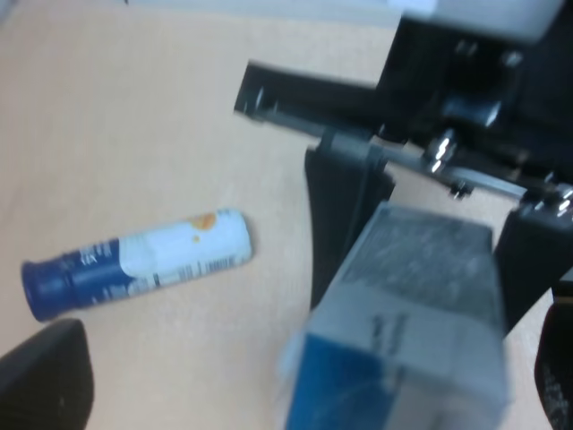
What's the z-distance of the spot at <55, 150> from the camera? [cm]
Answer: 54.0 cm
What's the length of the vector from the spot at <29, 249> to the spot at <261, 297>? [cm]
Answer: 20.4 cm
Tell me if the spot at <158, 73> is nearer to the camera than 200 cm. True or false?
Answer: true
